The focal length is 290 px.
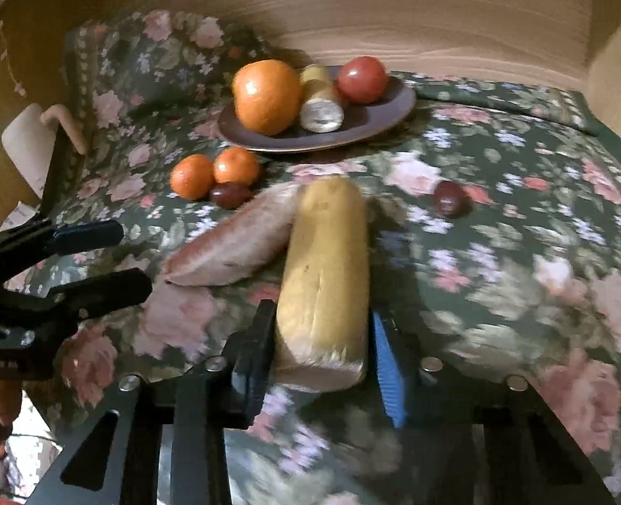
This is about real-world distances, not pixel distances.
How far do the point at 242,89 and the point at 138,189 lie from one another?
135 millimetres

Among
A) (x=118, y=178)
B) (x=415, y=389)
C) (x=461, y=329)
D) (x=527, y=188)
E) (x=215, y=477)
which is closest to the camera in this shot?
(x=215, y=477)

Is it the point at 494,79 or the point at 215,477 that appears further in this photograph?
the point at 494,79

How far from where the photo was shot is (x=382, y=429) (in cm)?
9.6

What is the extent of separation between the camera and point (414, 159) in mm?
204

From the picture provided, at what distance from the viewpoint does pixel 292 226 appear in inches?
6.11

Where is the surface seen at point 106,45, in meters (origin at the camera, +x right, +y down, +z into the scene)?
(-0.270, -0.262, 0.235)

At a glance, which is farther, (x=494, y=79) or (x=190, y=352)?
(x=494, y=79)

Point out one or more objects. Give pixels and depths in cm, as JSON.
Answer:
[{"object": "dark floral cloth", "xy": [540, 227], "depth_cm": 14.2}, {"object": "wooden back wall", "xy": [423, 10], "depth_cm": 24.3}]

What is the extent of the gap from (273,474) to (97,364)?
0.389ft

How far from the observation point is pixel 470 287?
0.128 meters

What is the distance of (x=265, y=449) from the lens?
10.1 centimetres

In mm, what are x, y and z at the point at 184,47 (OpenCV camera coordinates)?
(-158, -246, 268)

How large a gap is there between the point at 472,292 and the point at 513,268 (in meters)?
0.030

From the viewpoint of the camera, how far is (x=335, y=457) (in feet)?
0.307

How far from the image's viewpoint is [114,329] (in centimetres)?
14.4

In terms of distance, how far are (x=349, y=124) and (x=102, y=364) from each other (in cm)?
26.5

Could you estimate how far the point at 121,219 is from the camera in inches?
8.39
